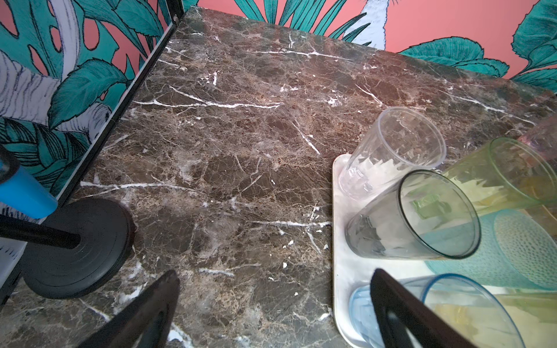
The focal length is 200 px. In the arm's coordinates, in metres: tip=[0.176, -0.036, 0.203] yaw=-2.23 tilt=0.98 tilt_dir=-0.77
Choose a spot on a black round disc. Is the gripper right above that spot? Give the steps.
Black round disc: pixel (62, 273)
Spot straight below the gripper: (250, 282)
Offset right in the picture ≈ -0.221 m
Offset up in the picture ≈ 0.009 m
Picture right, in the arm's axes = (cos(yaw), sin(yaw)) = (cos(-2.23), sin(-2.23)) = (-0.612, -0.790)
Picture up, in the arm's axes = (-sin(yaw), cos(yaw)) = (0.790, -0.612)
Move = offset right × picture right + offset up × picture up = -0.221 × (-0.612, -0.790) + 0.009 × (0.790, -0.612) = (0.142, 0.169) m
New position = tip + move = (0.176, -0.036) + (0.142, 0.169) = (0.318, 0.133) m
Length of the move = √(0.142² + 0.169²) = 0.221 m
Lined up (within 0.02 m)? 0.221 ≥ 0.02, so no
